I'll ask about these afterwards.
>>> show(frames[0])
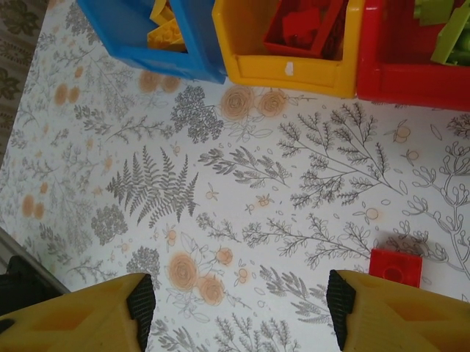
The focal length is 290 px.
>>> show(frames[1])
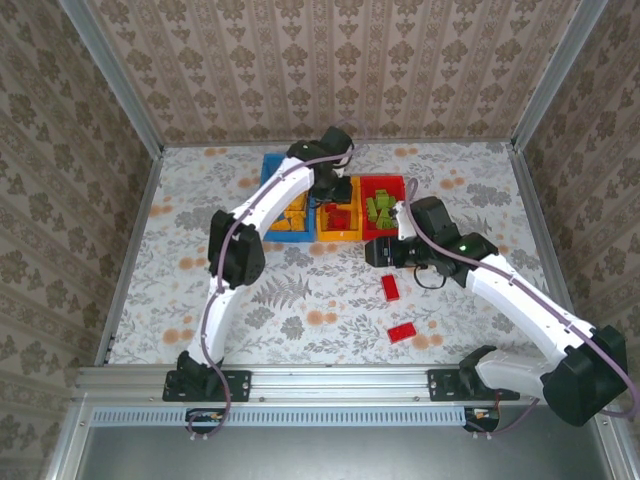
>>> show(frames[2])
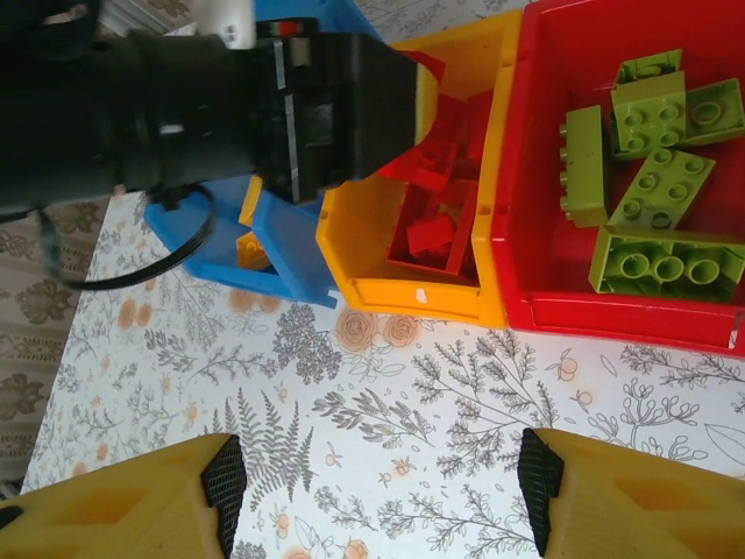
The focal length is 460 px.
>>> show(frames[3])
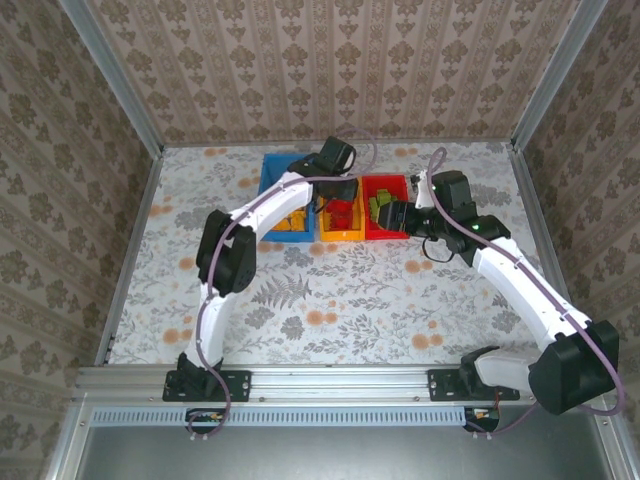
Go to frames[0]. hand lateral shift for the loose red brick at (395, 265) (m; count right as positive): +0.110
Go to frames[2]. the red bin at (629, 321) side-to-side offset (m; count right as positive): +0.125
